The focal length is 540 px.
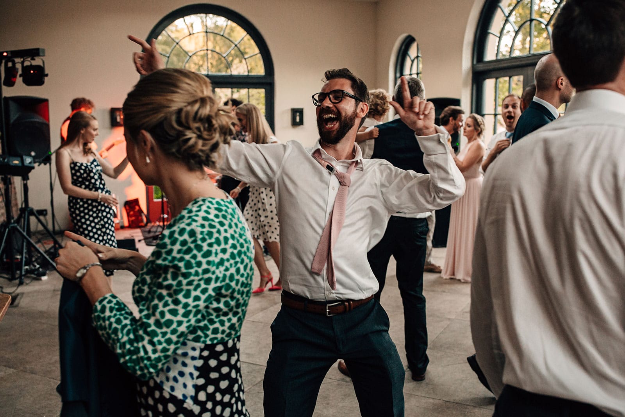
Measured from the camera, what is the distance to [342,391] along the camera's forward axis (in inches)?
115

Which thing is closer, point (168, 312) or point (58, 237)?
point (168, 312)

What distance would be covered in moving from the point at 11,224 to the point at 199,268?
4696 millimetres

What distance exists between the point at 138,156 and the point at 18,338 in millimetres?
3163

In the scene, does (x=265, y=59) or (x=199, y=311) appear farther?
(x=265, y=59)

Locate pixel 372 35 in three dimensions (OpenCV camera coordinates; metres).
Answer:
(1.08, -3.13, 9.80)

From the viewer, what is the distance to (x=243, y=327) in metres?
3.89

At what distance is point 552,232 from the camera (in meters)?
1.04

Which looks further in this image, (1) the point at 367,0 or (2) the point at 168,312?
(1) the point at 367,0

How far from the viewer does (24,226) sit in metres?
5.40

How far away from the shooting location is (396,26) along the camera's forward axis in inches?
362

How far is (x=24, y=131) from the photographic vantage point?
18.7 ft

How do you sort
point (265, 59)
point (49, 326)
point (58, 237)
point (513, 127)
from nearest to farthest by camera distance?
point (49, 326) → point (513, 127) → point (58, 237) → point (265, 59)

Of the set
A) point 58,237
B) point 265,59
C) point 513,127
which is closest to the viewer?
point 513,127

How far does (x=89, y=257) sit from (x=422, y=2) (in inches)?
323

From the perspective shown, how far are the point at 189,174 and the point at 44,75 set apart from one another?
5531 millimetres

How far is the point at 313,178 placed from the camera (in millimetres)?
1939

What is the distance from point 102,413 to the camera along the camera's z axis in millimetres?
1238

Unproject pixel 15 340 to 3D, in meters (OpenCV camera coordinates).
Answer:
(-2.03, 0.91, 3.71)

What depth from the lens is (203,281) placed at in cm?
114

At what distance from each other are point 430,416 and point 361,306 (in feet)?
3.48

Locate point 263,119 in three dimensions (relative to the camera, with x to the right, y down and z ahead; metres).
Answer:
(-0.43, -0.76, 4.68)

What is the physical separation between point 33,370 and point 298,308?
221 centimetres
